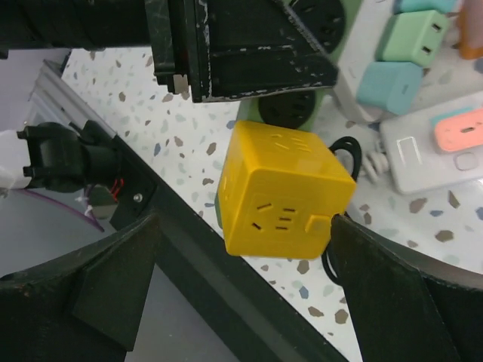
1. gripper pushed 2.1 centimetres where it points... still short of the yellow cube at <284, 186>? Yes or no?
No.
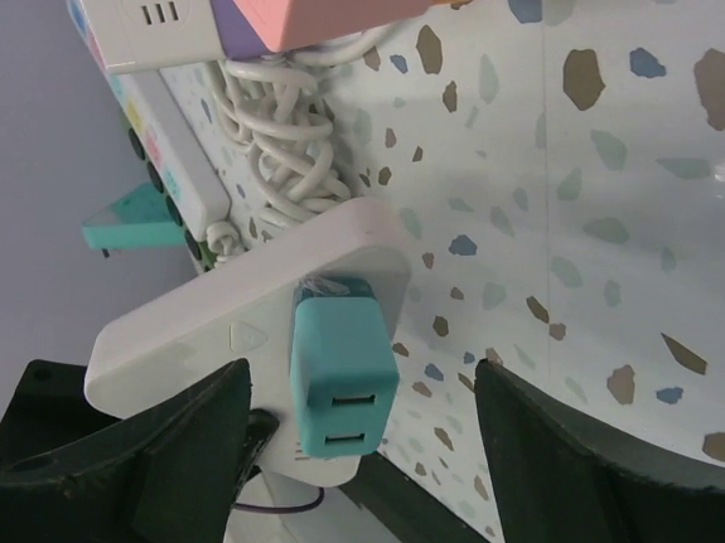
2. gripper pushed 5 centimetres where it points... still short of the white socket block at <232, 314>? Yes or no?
No.
